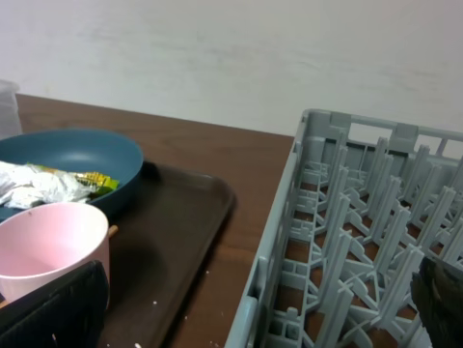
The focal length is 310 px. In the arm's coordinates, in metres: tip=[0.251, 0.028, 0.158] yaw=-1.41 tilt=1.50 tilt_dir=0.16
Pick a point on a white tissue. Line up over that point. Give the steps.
White tissue: at (19, 187)
Going straight down, the gripper lands: below the image
Offset right in the image ~ -0.257 m
Offset up in the image ~ 0.227 m
Image right, in the arm's axes = (cos(yaw), sin(yaw)) = (cos(-1.41), sin(-1.41)) = (0.160, -0.987)
Image up, in the arm's axes = (-sin(yaw), cos(yaw)) = (0.987, 0.160)
Move = offset right * image right + offset up * image up = -0.257 * (0.160, -0.987) + 0.227 * (0.987, 0.160) = (0.183, 0.290) m
Target = tip + move = (0.251, 0.028) + (0.183, 0.290) = (0.434, 0.318) m
Length of the move = sqrt(0.183**2 + 0.290**2) = 0.343 m
Lined up to begin with (within 0.02 m)? 0.343 >= 0.02, so no
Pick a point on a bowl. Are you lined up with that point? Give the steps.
Bowl: at (72, 150)
Going straight down, the gripper lands: below the image
Offset right in the image ~ -0.251 m
Offset up in the image ~ 0.327 m
Image right, in the arm's axes = (cos(yaw), sin(yaw)) = (cos(-1.41), sin(-1.41)) = (0.160, -0.987)
Image up, in the arm's axes = (-sin(yaw), cos(yaw)) = (0.987, 0.160)
Move = offset right * image right + offset up * image up = -0.251 * (0.160, -0.987) + 0.327 * (0.987, 0.160) = (0.283, 0.300) m
Target = tip + move = (0.251, 0.028) + (0.283, 0.300) = (0.534, 0.328) m
Length of the move = sqrt(0.283**2 + 0.300**2) = 0.412 m
Lined up (within 0.02 m)? 0.412 >= 0.02, so no
